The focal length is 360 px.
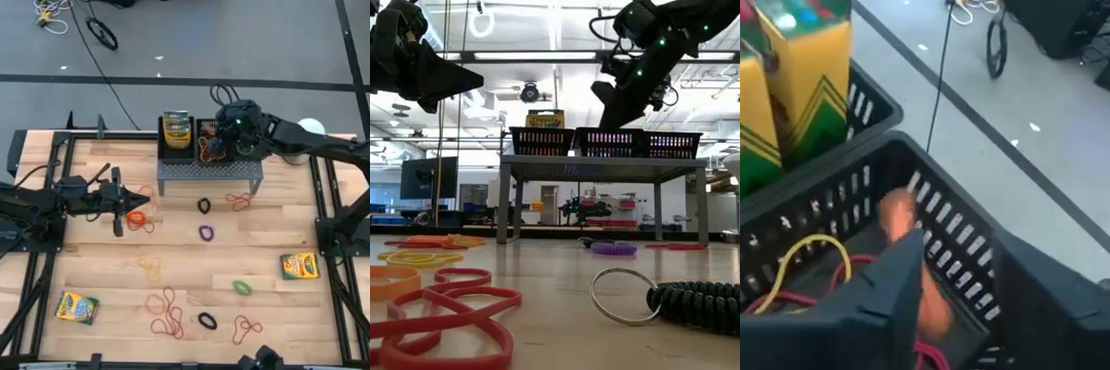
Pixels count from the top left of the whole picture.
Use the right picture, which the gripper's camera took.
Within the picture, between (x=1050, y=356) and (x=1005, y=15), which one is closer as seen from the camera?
(x=1050, y=356)

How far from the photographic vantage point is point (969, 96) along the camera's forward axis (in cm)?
176.1

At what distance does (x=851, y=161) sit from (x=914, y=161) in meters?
0.03

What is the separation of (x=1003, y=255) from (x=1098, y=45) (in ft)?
8.10

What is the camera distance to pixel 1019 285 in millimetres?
82

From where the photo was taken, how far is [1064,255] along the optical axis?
1403mm

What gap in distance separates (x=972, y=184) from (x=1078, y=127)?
76.1 cm

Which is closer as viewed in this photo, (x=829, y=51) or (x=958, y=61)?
(x=829, y=51)

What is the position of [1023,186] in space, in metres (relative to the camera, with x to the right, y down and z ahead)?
(0.429, 0.007, 1.541)

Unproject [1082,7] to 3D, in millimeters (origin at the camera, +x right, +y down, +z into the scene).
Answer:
(833, -937, 1852)

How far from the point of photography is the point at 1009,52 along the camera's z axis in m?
2.05

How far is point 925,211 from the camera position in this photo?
0.17 metres

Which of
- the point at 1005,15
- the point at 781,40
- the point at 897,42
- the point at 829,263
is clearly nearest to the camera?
the point at 781,40

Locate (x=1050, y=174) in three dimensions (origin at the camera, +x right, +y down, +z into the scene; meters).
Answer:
(0.569, -0.048, 1.610)

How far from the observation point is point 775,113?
157mm

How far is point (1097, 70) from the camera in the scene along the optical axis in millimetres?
2175

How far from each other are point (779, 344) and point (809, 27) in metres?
0.12

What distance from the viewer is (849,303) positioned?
62 millimetres

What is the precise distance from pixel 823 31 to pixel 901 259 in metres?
0.09

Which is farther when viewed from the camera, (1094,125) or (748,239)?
(1094,125)

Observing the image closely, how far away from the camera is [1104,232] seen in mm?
1499

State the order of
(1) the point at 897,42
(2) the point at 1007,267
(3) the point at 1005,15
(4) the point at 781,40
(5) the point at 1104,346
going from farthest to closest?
(3) the point at 1005,15 → (1) the point at 897,42 → (4) the point at 781,40 → (2) the point at 1007,267 → (5) the point at 1104,346

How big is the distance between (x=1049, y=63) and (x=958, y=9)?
2.127 ft
